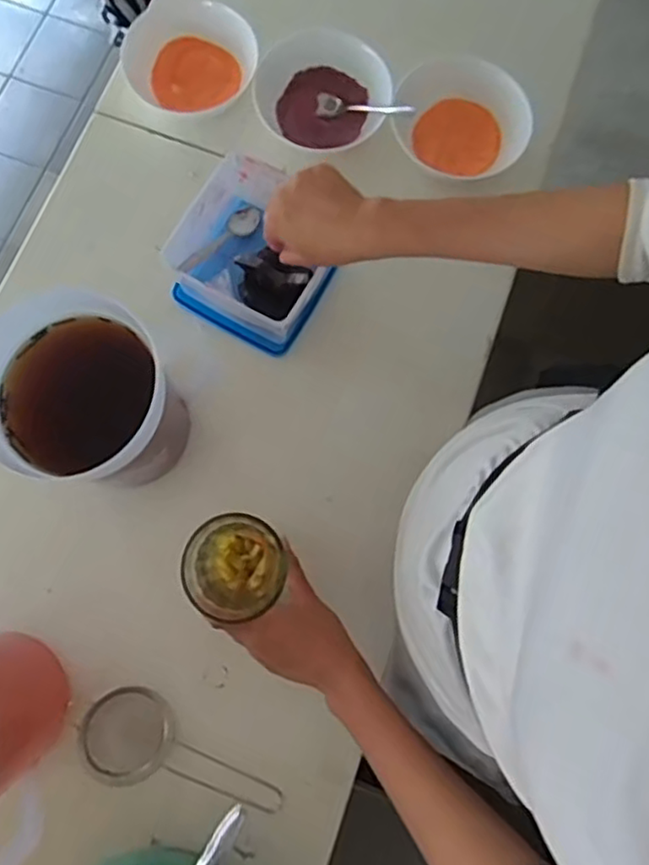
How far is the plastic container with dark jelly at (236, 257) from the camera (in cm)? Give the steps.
Opposite edges: (284, 173), (198, 316)
Real span ≈ 16.7 cm
Span in the image = √((284 − 198)² + (316 − 173)²) = 167 px
Focal length ≈ 650 px
Distance from the camera = focal length × real span ÷ span in the image = 650 × 16.7 ÷ 167 = 65.0 cm
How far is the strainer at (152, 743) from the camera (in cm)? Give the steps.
Opposite edges: (81, 752), (280, 790)
Real span ≈ 17.3 cm
Span in the image = √((280 − 81)² + (790 − 752)²) = 203 px
Distance from the camera = focal length × real span ÷ span in the image = 650 × 17.3 ÷ 203 = 55.4 cm
